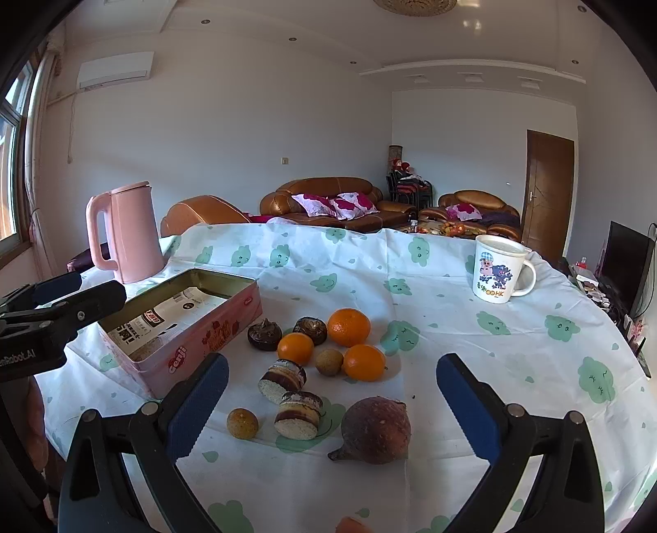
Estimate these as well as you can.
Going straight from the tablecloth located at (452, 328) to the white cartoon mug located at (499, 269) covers 13.6cm.
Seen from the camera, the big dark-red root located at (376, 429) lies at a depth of 13.4cm.
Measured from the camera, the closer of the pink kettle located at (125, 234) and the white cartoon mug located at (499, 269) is the white cartoon mug.
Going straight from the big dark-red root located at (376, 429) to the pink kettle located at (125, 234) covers 56.8cm.
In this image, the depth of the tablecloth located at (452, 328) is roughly 29.7cm.
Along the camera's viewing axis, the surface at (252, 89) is 215.6cm out.
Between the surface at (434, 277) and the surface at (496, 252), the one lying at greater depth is the surface at (434, 277).
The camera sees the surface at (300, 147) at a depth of 292.1cm.
